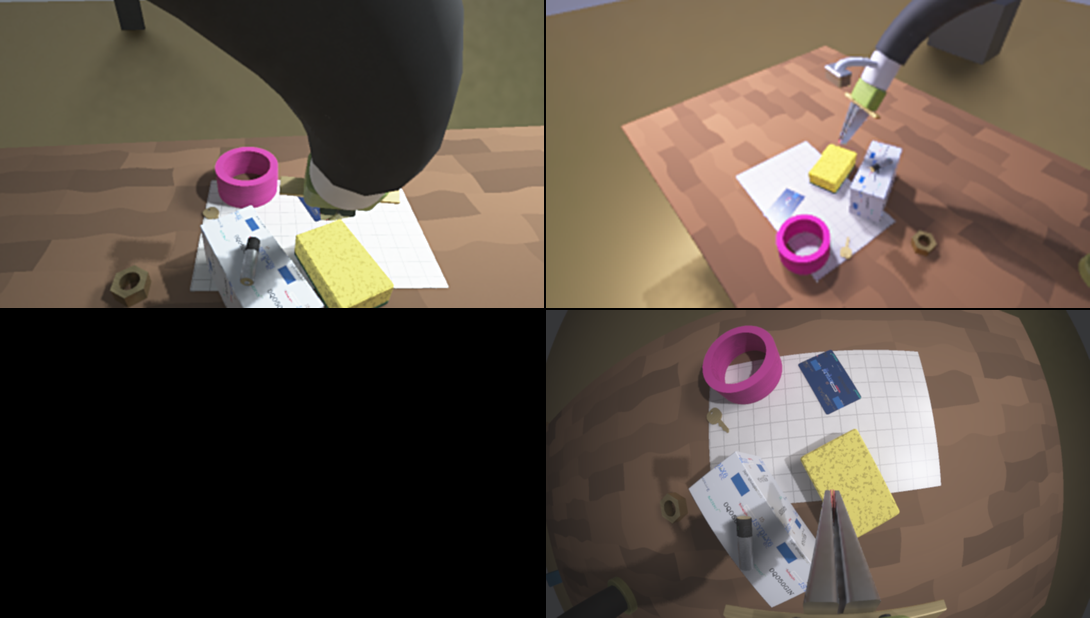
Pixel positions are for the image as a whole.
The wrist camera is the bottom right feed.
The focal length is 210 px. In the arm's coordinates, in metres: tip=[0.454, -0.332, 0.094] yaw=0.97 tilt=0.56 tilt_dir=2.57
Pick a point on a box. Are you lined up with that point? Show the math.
Box: pixel (769, 524)
Spot straight below the gripper: (827, 489)
Offset right in the image ~ -0.053 m
Offset up in the image ~ -0.030 m
Image right, in the arm's axes = (cos(yaw), sin(yaw)) = (cos(0.97), sin(0.97)) = (0.565, 0.825)
Image up, in the arm's axes = (-sin(yaw), cos(yaw)) = (-0.825, 0.565)
Move = offset right * image right + offset up * image up = -0.053 * (0.565, 0.825) + (-0.030) * (-0.825, 0.565) = (-0.005, -0.061) m
Goal = tip + move = (0.454, -0.332) + (-0.005, -0.061) = (0.449, -0.393) m
Distance to move = sqrt((-0.005)**2 + (-0.061)**2) = 0.061 m
Lined up (within 0.02 m)? 0.061 >= 0.02, so no
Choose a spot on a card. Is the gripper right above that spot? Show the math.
Card: pixel (829, 382)
Spot straight below the gripper: (827, 489)
Offset right in the image ~ 0.001 m
Offset up in the image ~ 0.138 m
Image right, in the arm's axes = (cos(yaw), sin(yaw)) = (cos(0.97), sin(0.97)) = (0.565, 0.825)
Image up, in the arm's axes = (-sin(yaw), cos(yaw)) = (-0.825, 0.565)
Move = offset right * image right + offset up * image up = 0.001 * (0.565, 0.825) + 0.138 * (-0.825, 0.565) = (-0.113, 0.079) m
Goal = tip + move = (0.454, -0.332) + (-0.113, 0.079) = (0.341, -0.253) m
Distance to move = sqrt((-0.113)**2 + 0.079**2) = 0.138 m
Lined up (within 0.02 m)? 0.138 >= 0.02, so no
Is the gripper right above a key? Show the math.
Key: pixel (716, 418)
Spot straight below the gripper: (827, 489)
Offset right in the image ~ -0.155 m
Offset up in the image ~ 0.088 m
Image right, in the arm's axes = (cos(yaw), sin(yaw)) = (cos(0.97), sin(0.97)) = (0.565, 0.825)
Image up, in the arm's axes = (-sin(yaw), cos(yaw)) = (-0.825, 0.565)
Move = offset right * image right + offset up * image up = -0.155 * (0.565, 0.825) + 0.088 * (-0.825, 0.565) = (-0.160, -0.078) m
Goal = tip + move = (0.454, -0.332) + (-0.160, -0.078) = (0.294, -0.410) m
Distance to move = sqrt((-0.160)**2 + (-0.078)**2) = 0.178 m
Lined up (within 0.02 m)? 0.178 >= 0.02, so no
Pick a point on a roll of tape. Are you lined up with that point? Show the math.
Roll of tape: pixel (734, 348)
Spot straight below the gripper: (827, 489)
Offset right in the image ~ -0.134 m
Offset up in the image ~ 0.190 m
Image right, in the arm's axes = (cos(yaw), sin(yaw)) = (cos(0.97), sin(0.97)) = (0.565, 0.825)
Image up, in the arm's axes = (-sin(yaw), cos(yaw)) = (-0.825, 0.565)
Move = offset right * image right + offset up * image up = -0.134 * (0.565, 0.825) + 0.190 * (-0.825, 0.565) = (-0.232, -0.003) m
Goal = tip + move = (0.454, -0.332) + (-0.232, -0.003) = (0.222, -0.335) m
Distance to move = sqrt((-0.232)**2 + (-0.003)**2) = 0.232 m
Lined up (within 0.02 m)? 0.232 >= 0.02, so no
